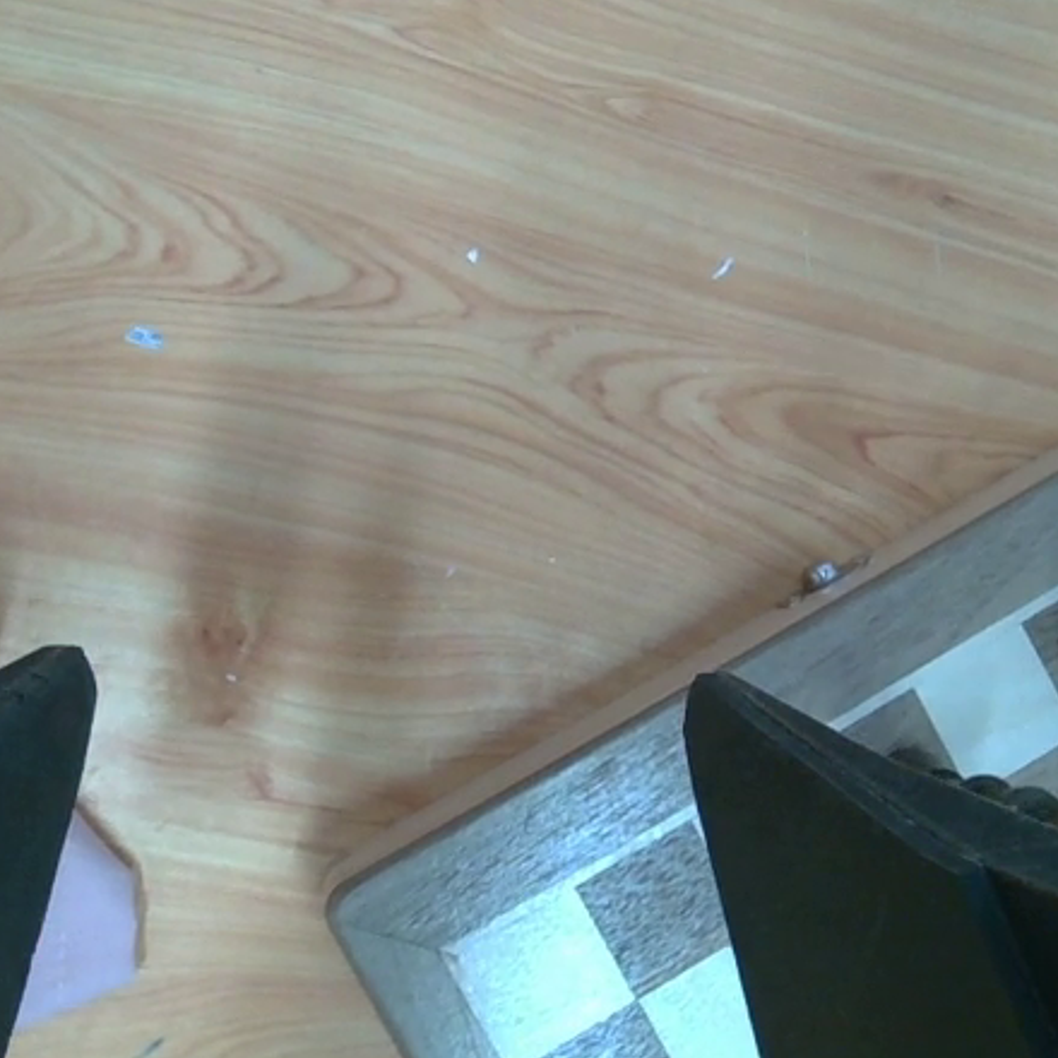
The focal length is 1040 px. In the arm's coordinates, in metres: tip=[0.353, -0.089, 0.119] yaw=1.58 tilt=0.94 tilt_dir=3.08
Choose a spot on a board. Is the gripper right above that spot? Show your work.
Board: pixel (530, 919)
Where the gripper would land: (346, 658)
Gap right in the image ~ 0.040 m
Gap up in the image ~ -0.057 m
Image right, in the arm's axes = (cos(yaw), sin(yaw)) = (cos(1.58), sin(1.58)) = (-0.009, 1.000)
Image up, in the arm's axes = (-sin(yaw), cos(yaw)) = (-1.000, -0.009)
Move = gap right * image right + gap up * image up = 0.040 * (-0.009, 1.000) + (-0.057) * (-1.000, -0.009) = (0.057, 0.041) m
Target = tip + move = (0.353, -0.089) + (0.057, 0.041) = (0.410, -0.048) m
Length of the move = sqrt(0.057**2 + 0.041**2) = 0.070 m
Lined up (within 0.02 m)? 0.070 >= 0.02, so no
